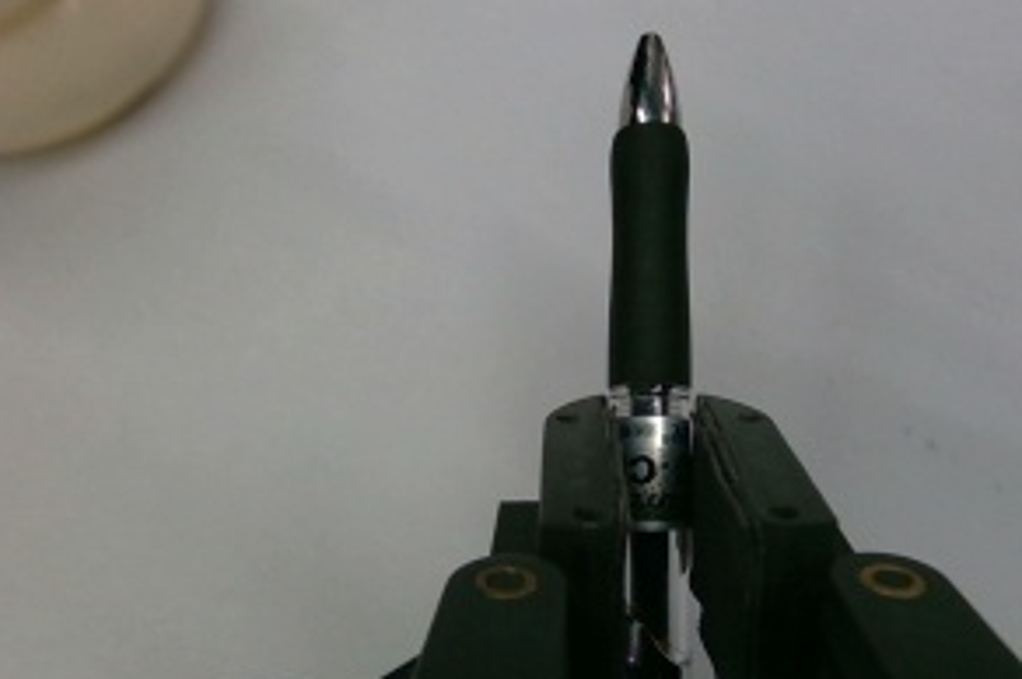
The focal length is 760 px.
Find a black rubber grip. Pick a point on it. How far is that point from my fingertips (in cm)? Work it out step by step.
Where the fingertips would meet: at (643, 453), depth ≈ 11.2 cm
Black rubber grip: at (649, 152), depth ≈ 9.9 cm
Forward = object depth - fingertip depth = 9.9 - 11.2 = -1.3 cm
Right of the fingertips ≈ 0.0 cm
Down from the fingertips ≈ -4.0 cm
Total distance = √(forward² + right² + down²) = √((-1.3)² + 0.0² + (-4.0)²) = 4.2 cm
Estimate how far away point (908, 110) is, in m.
0.179
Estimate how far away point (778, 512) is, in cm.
7.6
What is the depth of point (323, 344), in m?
0.170
